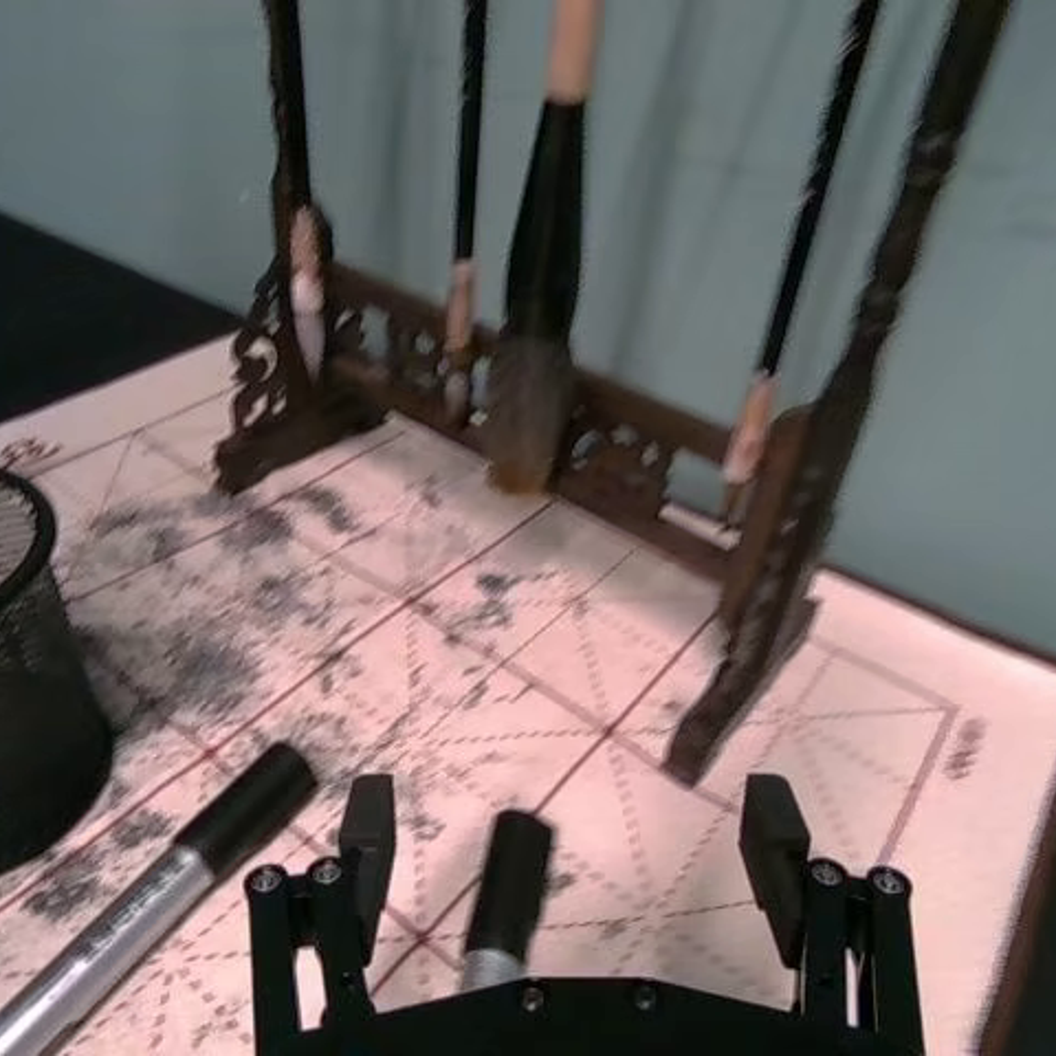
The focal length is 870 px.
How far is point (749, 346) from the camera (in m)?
0.401
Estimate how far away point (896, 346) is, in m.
0.361
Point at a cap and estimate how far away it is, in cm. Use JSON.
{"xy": [504, 867], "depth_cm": 26.0}
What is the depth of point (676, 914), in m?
0.270
